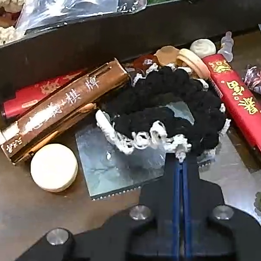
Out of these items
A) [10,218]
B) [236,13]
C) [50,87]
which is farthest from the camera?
[236,13]

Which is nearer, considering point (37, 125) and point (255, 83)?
point (37, 125)

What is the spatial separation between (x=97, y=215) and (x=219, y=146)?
0.077 meters

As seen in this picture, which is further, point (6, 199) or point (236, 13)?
point (236, 13)

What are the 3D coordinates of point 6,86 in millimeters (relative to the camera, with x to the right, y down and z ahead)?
(-76, -23, 146)

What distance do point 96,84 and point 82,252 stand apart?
0.090 metres

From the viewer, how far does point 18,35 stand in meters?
0.143

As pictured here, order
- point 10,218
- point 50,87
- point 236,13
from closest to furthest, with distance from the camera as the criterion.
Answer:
point 10,218
point 50,87
point 236,13

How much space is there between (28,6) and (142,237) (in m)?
0.139

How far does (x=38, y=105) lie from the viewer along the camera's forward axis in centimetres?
13.6

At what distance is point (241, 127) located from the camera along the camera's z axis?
138mm

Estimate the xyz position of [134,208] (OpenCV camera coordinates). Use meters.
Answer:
(0.001, 0.026, 0.085)

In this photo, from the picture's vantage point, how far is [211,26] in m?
0.173

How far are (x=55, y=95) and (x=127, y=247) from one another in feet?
0.302

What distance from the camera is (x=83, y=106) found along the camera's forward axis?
0.140 meters

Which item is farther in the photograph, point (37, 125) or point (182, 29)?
point (182, 29)

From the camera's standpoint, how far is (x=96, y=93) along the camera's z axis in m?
0.140

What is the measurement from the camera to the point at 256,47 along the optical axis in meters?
0.187

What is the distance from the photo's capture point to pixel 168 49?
0.541 feet

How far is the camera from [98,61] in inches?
6.30

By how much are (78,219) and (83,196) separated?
13mm

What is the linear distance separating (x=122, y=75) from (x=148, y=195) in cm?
7.2

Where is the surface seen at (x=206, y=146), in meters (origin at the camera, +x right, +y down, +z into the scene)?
(0.036, 0.008, 0.124)
